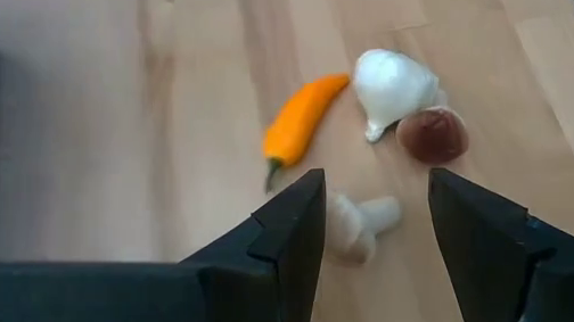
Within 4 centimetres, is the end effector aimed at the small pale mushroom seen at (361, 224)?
yes
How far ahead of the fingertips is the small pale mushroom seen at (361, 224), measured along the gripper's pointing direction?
About 0.009 metres along the axis.
